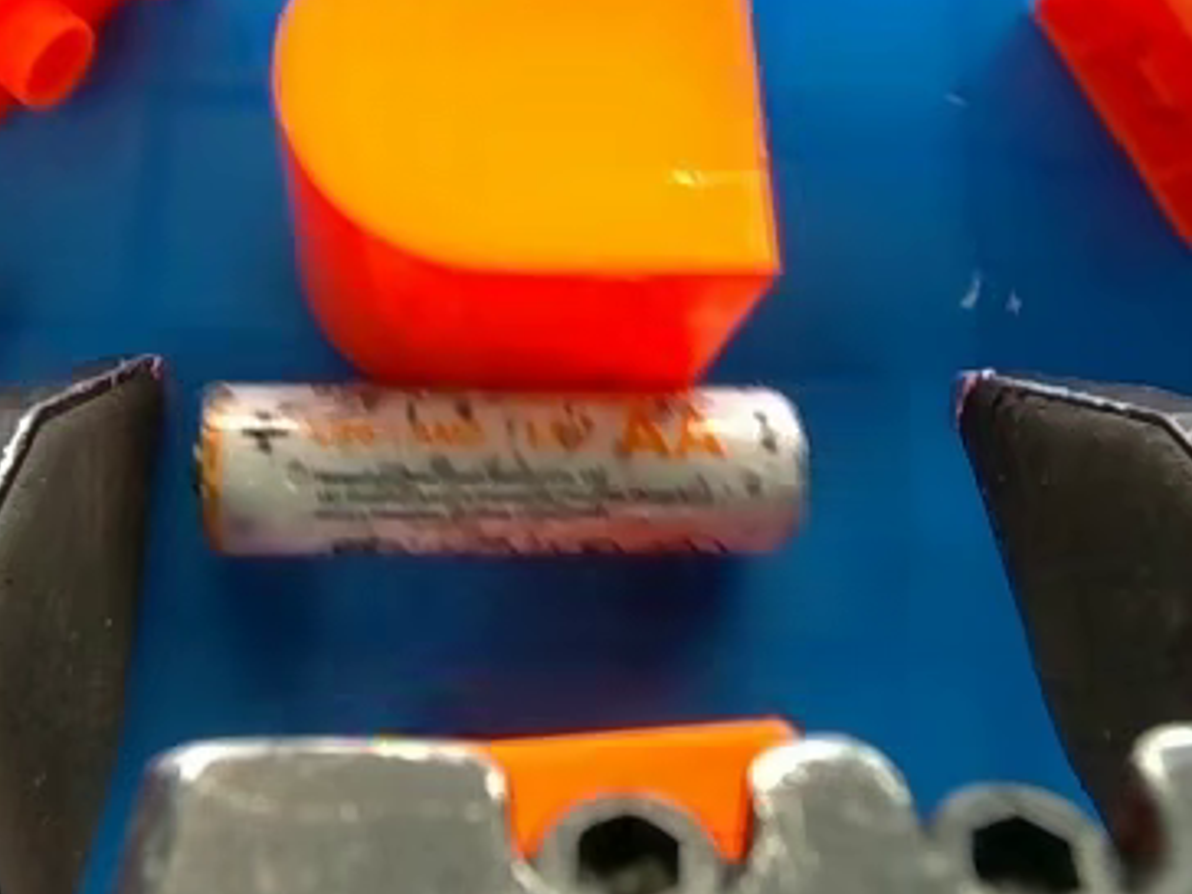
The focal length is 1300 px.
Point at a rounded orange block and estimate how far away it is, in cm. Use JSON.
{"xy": [528, 135], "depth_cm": 9.5}
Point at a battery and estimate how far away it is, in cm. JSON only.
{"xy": [502, 473], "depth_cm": 10.6}
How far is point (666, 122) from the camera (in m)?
0.10
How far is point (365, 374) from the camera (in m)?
0.12
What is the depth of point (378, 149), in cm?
9.3
